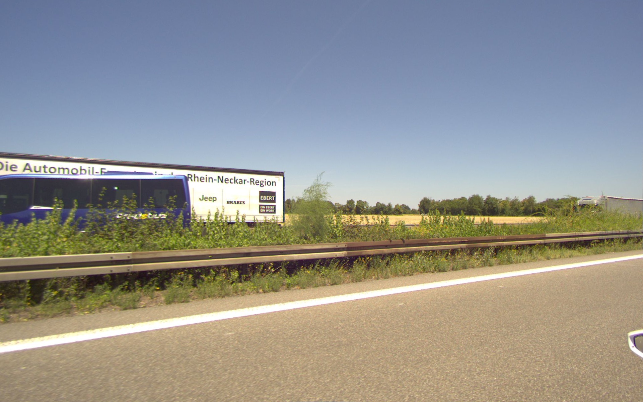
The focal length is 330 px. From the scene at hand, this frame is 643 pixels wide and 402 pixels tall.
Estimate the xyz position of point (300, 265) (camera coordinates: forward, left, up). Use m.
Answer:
(7.88, 0.56, -1.44)

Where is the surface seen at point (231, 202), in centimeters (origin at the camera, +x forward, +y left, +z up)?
(1410, 396, 3)

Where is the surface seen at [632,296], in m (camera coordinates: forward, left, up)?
(5.63, -5.26, -1.53)

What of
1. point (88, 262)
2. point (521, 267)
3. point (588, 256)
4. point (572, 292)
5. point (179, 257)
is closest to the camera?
point (88, 262)

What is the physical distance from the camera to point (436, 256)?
8466 mm

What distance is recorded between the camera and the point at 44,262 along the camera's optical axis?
4.62 m

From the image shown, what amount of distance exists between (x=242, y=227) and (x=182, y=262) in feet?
5.25

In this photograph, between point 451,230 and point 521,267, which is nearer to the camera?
point 521,267

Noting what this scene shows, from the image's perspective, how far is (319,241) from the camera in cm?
706

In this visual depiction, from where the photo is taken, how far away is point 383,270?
7.06m

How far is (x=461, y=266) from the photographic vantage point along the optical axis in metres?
8.07

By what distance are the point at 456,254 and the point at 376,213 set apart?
225 cm

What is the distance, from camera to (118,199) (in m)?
6.21

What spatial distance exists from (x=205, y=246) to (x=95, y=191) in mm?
2216

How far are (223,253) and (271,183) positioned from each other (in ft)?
46.8

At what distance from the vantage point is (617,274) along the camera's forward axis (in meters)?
7.43

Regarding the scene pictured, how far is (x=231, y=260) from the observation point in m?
5.86

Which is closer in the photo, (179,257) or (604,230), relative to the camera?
(179,257)

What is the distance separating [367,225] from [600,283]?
501 centimetres

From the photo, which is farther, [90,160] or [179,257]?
[90,160]

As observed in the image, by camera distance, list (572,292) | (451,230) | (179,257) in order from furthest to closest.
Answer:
(451,230), (572,292), (179,257)

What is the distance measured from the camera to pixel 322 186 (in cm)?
750

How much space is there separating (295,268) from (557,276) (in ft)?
18.4
